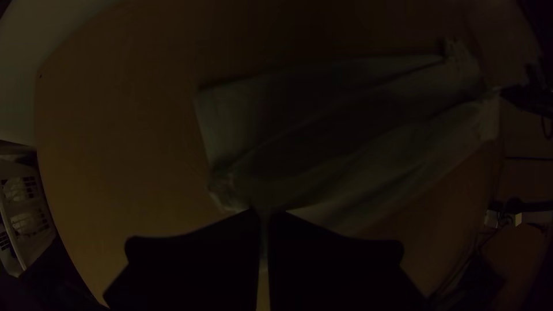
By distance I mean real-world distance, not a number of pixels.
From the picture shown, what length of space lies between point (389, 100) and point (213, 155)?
0.634ft

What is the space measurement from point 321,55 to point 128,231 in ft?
0.967

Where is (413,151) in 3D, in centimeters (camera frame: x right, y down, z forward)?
(17.2, -0.7, 18.3)

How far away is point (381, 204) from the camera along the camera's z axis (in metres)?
0.185

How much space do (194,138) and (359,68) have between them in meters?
0.199

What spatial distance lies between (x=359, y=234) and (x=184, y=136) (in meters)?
0.206

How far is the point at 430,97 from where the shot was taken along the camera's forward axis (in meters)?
0.193

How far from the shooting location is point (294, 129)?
0.559 ft

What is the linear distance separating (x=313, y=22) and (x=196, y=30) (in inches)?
5.36

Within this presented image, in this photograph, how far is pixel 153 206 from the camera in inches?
7.12

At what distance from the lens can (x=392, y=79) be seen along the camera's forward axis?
0.191 m

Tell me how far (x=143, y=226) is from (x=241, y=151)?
5.47 inches

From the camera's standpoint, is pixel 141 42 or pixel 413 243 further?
pixel 413 243

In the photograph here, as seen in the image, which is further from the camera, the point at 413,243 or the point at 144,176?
the point at 413,243

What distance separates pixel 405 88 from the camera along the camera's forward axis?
18.4 cm

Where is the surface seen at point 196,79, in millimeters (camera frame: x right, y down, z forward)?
(-68, -79, 181)

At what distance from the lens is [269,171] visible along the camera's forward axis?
16.9 centimetres

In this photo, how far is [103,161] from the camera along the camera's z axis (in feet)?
0.566

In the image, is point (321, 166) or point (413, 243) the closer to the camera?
point (321, 166)

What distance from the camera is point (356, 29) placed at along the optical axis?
0.654ft

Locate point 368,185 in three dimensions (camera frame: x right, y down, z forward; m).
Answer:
(0.105, 0.028, 0.180)
